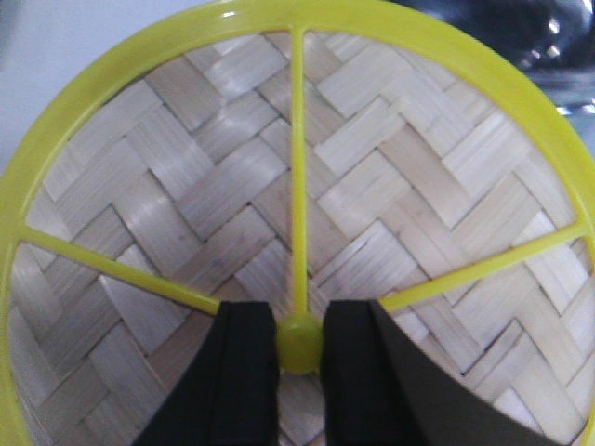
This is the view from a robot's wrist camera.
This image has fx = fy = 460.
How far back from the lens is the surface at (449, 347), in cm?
13.0

